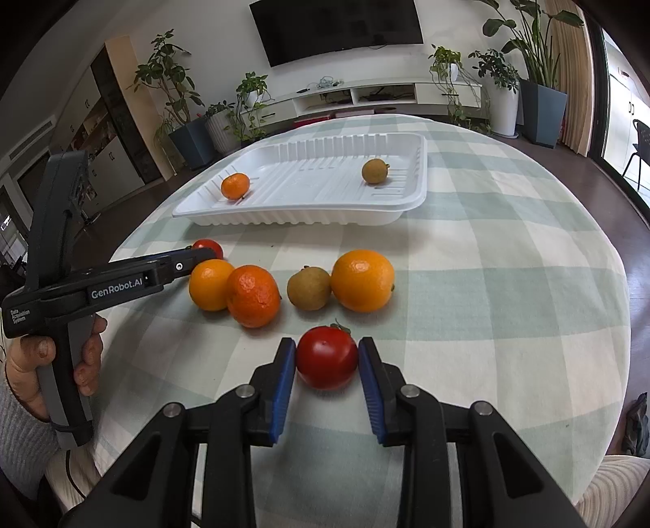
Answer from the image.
What depth does the camera see the spot at pixel (x=352, y=292) at? Answer in cm. Format: JSON
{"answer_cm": 12.9}

What depth does the camera see the spot at pixel (x=464, y=275) at? Answer in cm. Format: JSON
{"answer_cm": 14.3}

What depth does the camera see the spot at pixel (x=326, y=232) at? Answer in cm. Format: JSON
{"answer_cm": 20.7}

What depth does the camera see the spot at pixel (x=301, y=411) at? Answer in cm. Format: JSON
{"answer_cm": 11.4}

